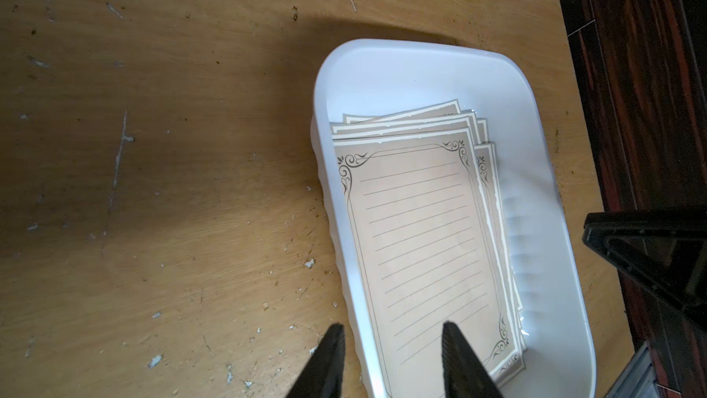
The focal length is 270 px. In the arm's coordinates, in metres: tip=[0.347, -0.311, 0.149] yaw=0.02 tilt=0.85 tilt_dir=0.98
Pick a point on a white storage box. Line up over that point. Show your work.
White storage box: pixel (377, 77)
Where the gripper would land: (295, 286)
Offset right in the image ≈ 0.042 m
Offset up in the image ≈ 0.151 m
Image right, in the arm's axes = (cos(yaw), sin(yaw)) = (cos(0.02), sin(0.02)) = (1.000, 0.020)
Image up, in the arm's axes = (-sin(yaw), cos(yaw)) = (-0.020, 1.000)
Move = offset right · image right + offset up · image up = 0.042 · (1.000, 0.020) + 0.151 · (-0.020, 1.000) = (0.039, 0.152) m
Goal = tip + move = (0.347, -0.311) + (0.039, 0.152) = (0.386, -0.159) m
Distance to move = √(0.039² + 0.152²) = 0.157 m
Already lined up (within 0.02 m)? 0.157 ≥ 0.02, so no
